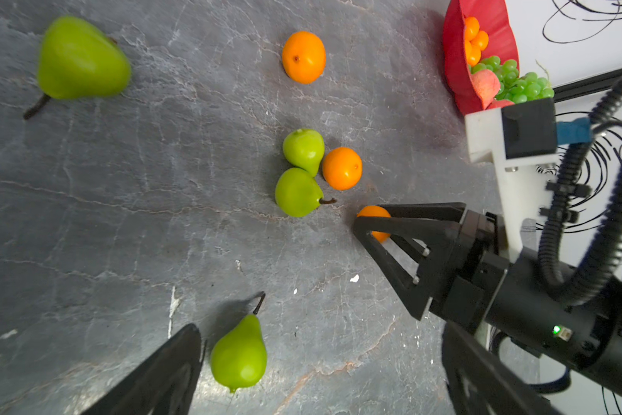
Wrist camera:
[request] Direction check: does moving the smooth round orange at pixel (303, 56) to the small orange at pixel (480, 41) mean going left or right in the image?
[reply] Right
[request] Taking the small orange at pixel (480, 41) as the reference, is the smooth round orange at pixel (303, 56) farther or closer from the camera's point of view?
[reply] Closer
[request] When the smooth round orange at pixel (303, 56) is the comparison point, does the fruit bowl at pixel (477, 0) sit closer to the camera or farther from it?
[reply] Farther
[request] Versus the fruit bowl at pixel (477, 0), is the smooth round orange at pixel (303, 56) further right or further left in the image?
[reply] Left
[request] Based on the image, is the smooth round orange at pixel (303, 56) less than 5 centimeters across? Return a boolean.
[reply] True
